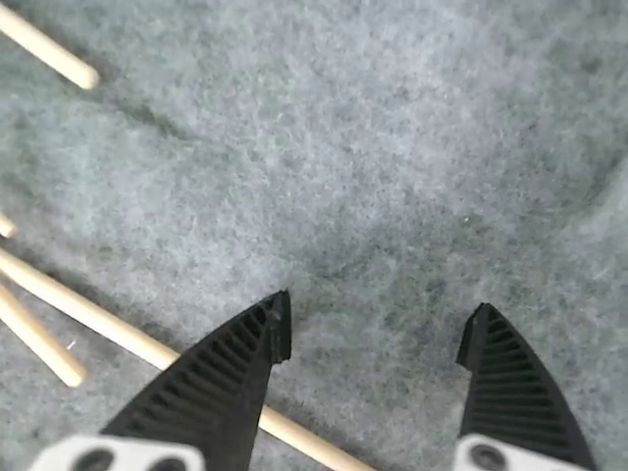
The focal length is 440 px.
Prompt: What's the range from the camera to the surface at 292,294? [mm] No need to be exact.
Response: 126 mm

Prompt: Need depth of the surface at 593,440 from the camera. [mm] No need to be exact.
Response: 132 mm

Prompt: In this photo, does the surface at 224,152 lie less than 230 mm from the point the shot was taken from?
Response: yes

